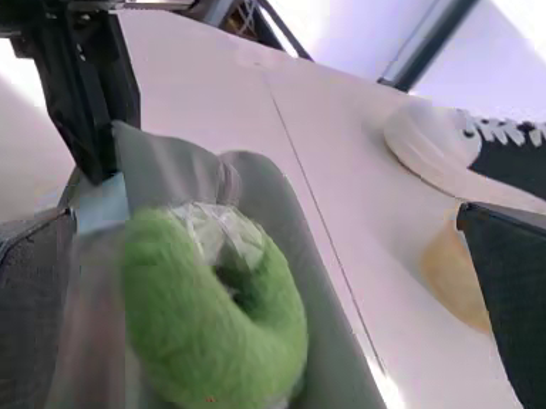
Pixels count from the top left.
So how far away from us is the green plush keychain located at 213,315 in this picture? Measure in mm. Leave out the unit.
106
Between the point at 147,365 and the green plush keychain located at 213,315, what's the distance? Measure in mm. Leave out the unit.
16
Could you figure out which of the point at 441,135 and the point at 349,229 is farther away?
point at 441,135
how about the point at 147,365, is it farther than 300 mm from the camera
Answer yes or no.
no
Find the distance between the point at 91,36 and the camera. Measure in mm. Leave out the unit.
220
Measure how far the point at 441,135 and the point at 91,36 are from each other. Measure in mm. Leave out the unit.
485
